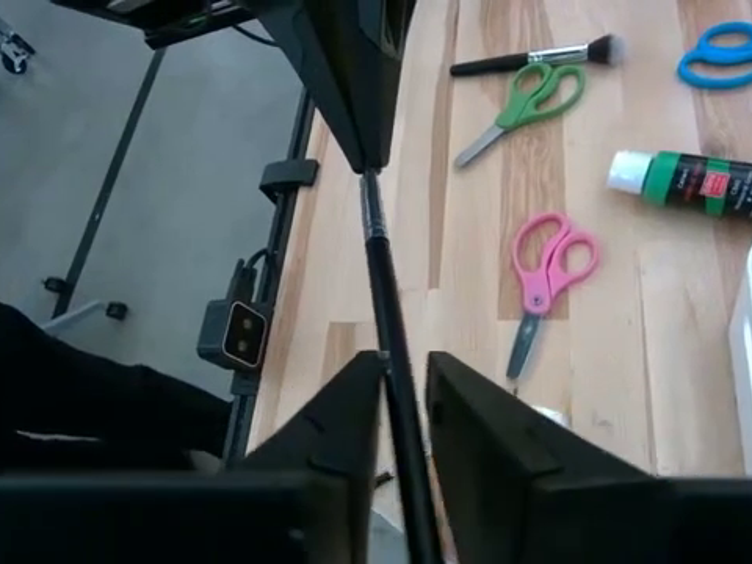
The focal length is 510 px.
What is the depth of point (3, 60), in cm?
281.8
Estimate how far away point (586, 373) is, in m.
0.318
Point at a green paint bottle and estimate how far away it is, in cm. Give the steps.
Position in the image: (733, 188)
Endpoints: (701, 208), (708, 159)
Apparent span = sqrt((708 - 701)^2 + (208 - 159)^2) = 49 px
Actual span ≈ 3.0 cm
Distance = focal length * actual span / apparent span = 510 * 3.0 / 49 = 31.2 cm
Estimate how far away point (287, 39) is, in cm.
15.7
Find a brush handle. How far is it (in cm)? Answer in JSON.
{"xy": [506, 63], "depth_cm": 43.4}
